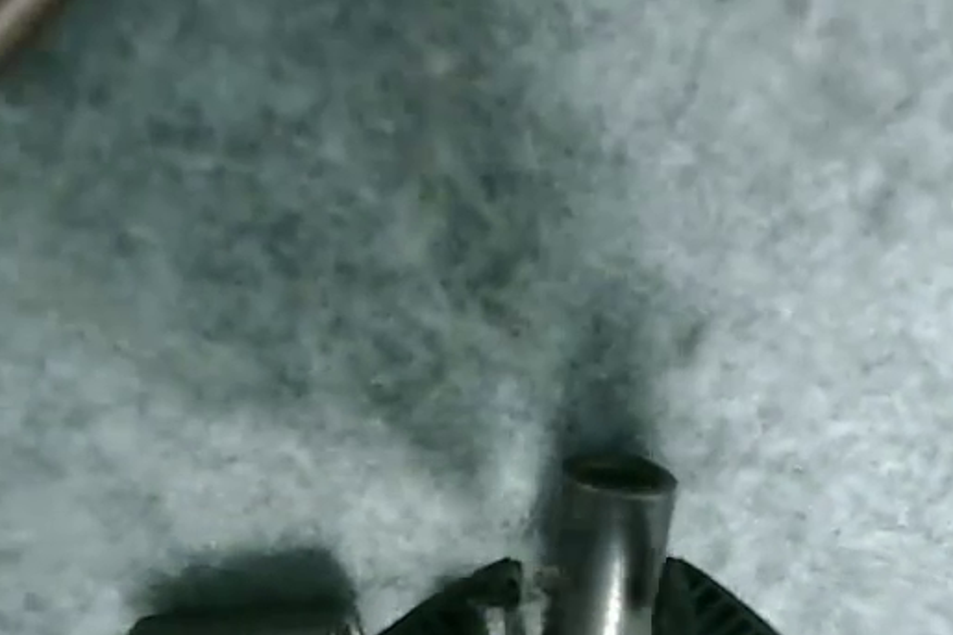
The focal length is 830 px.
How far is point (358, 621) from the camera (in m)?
0.139
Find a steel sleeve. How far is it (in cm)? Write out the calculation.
Pixel: (609, 578)
Edges: (548, 565), (660, 582)
Size in the image = sqrt((660 - 548)^2 + (582 - 565)^2) = 113 px
Physical size ≈ 1.7 cm
Depth = focal length * physical size / size in the image = 830 * 1.7 / 113 = 12.5 cm
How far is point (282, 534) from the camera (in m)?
0.135
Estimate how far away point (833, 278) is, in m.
0.126
